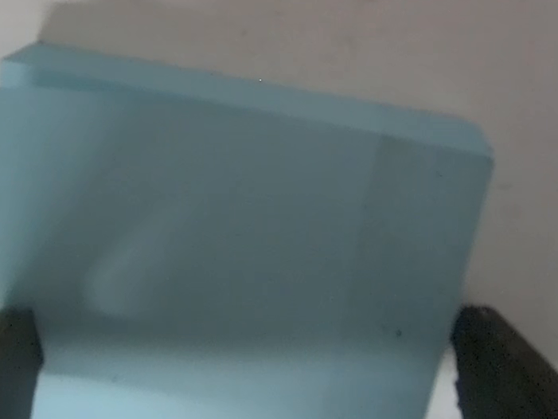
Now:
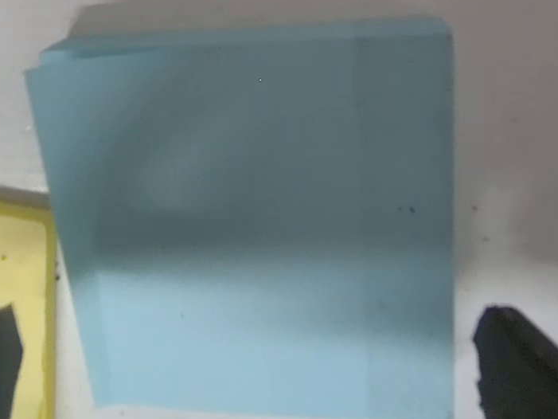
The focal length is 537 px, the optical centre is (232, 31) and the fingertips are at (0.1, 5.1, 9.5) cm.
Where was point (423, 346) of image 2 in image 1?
out of view
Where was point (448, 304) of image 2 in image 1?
[420, 413]
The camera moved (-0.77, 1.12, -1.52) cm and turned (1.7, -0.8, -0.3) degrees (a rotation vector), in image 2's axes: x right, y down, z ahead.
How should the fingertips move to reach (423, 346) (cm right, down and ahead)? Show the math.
Same point in image 1: out of view, so can't triangulate
Depth ≈ 10.8 cm
Right of the camera ≈ 3.9 cm
Down from the camera ≈ 5.9 cm
Offset = (right, down, depth) − fingertips = (3.9, 5.9, 10.8) − (0.1, 5.1, 9.5) = (3.8, 0.8, 1.3) cm
Would closing now pinch that exact spot? maybe
